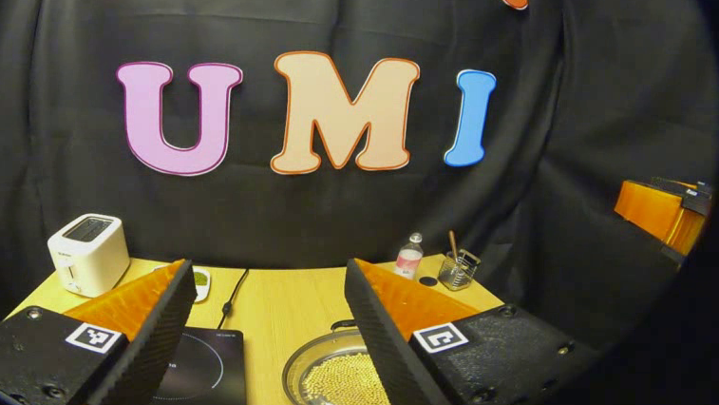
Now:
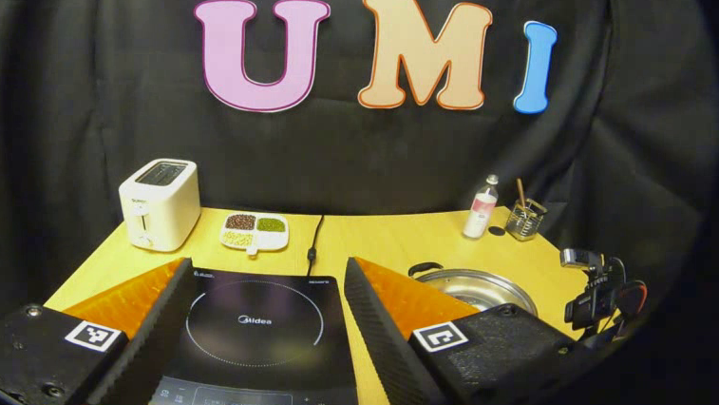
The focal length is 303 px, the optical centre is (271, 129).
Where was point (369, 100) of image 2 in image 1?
[283, 166]
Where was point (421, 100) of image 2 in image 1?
[338, 164]
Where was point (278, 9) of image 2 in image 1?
[193, 74]
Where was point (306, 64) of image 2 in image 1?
[220, 130]
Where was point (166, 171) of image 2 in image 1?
[94, 226]
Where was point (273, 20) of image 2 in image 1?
[188, 85]
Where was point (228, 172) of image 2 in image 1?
[154, 227]
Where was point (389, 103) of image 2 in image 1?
[304, 168]
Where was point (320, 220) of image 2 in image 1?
[243, 273]
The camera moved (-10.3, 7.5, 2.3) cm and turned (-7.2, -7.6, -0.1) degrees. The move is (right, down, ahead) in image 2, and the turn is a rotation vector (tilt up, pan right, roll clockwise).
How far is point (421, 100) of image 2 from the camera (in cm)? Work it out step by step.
Match in image 1: (338, 164)
Lens distortion: too large to triangulate
Estimated depth ≈ 64.0 cm
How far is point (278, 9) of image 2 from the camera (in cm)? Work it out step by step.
Match in image 1: (193, 74)
Lens distortion: too large to triangulate
Estimated depth ≈ 61.4 cm
